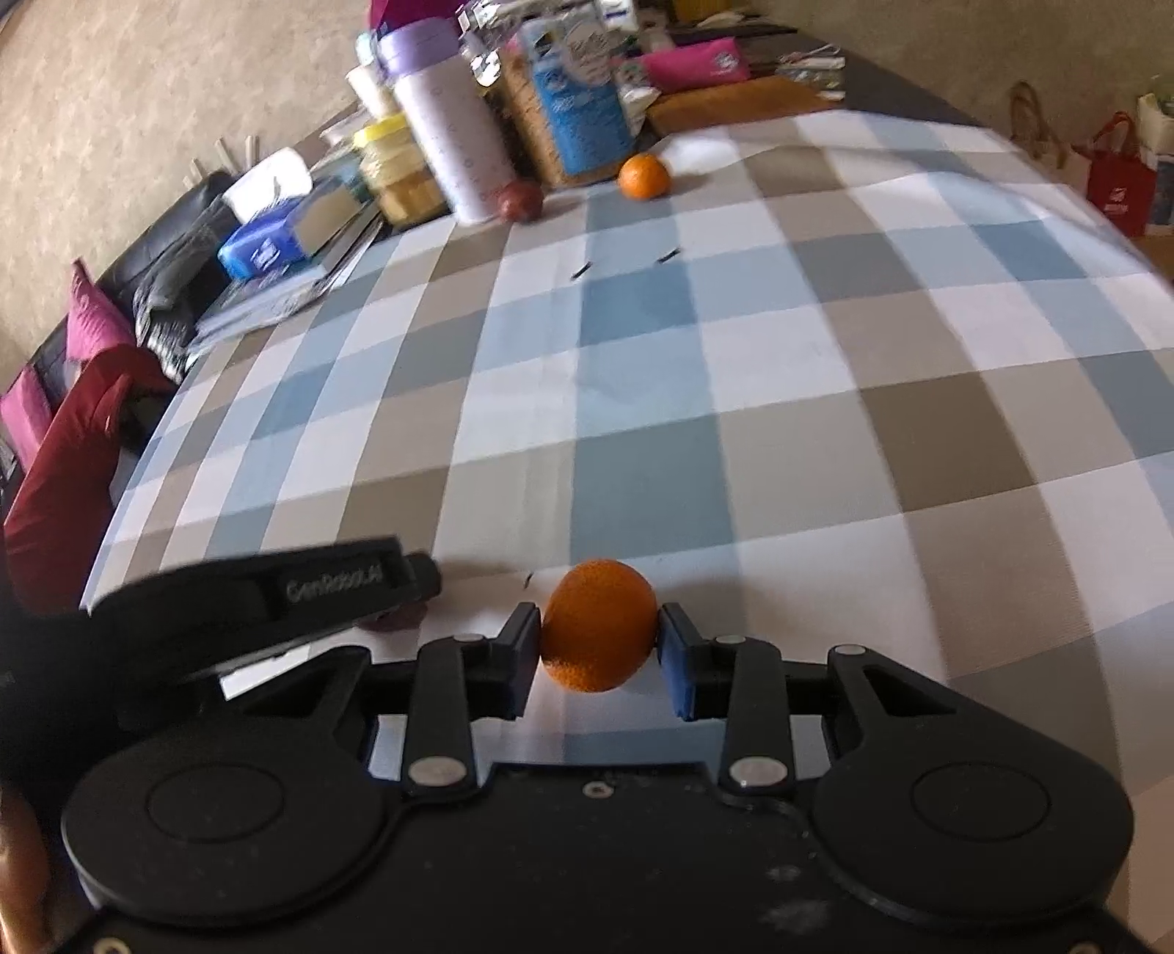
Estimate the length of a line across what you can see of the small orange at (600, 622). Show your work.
Physical size ≈ 3.5 cm
Edges: (594, 693), (607, 559)
Size in the image = √((607 − 594)² + (693 − 559)²) = 135 px
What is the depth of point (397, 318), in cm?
36.5
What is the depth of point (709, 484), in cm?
20.9
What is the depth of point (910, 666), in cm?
14.7
